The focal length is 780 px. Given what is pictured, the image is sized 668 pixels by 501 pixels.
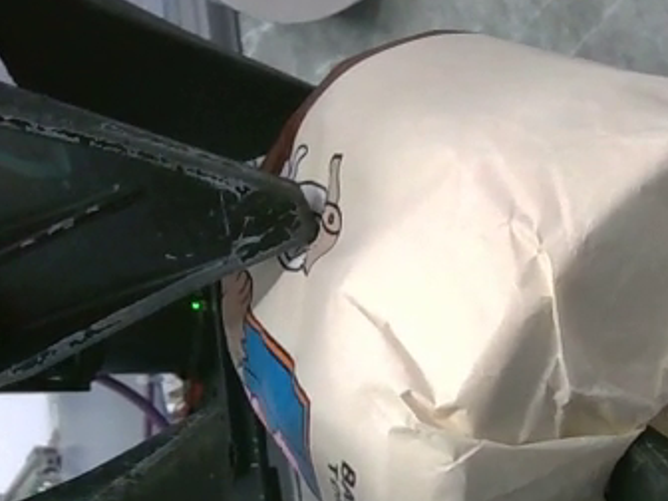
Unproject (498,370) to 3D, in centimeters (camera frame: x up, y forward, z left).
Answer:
(-1.7, 10.5, -2.3)

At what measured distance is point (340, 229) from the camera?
149 mm

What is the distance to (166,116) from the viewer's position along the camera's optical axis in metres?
0.231

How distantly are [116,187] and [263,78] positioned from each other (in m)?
0.075

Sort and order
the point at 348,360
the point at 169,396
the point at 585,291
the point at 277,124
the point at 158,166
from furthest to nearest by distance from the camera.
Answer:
the point at 169,396, the point at 277,124, the point at 158,166, the point at 348,360, the point at 585,291

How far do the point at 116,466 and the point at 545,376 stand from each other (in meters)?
0.062

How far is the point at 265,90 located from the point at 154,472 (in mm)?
136

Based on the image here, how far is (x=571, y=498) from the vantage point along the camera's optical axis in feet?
0.375

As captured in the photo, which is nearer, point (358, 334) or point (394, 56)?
point (358, 334)

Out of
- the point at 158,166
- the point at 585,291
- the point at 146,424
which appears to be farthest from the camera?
the point at 146,424

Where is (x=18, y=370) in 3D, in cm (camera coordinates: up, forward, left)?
(-2.5, 17.0, 6.5)

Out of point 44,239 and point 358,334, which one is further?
point 44,239

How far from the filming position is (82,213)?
164mm

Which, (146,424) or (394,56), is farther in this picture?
(146,424)

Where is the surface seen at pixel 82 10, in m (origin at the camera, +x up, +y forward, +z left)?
(0.061, 0.220, 0.064)

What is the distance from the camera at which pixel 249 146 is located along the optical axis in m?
0.234

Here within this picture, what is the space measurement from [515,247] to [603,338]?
0.060 feet

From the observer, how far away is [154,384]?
0.542 metres

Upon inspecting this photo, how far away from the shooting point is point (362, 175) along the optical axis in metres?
0.150

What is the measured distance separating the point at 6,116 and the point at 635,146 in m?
0.110

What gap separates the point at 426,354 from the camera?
0.379ft

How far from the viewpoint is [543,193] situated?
0.113 m
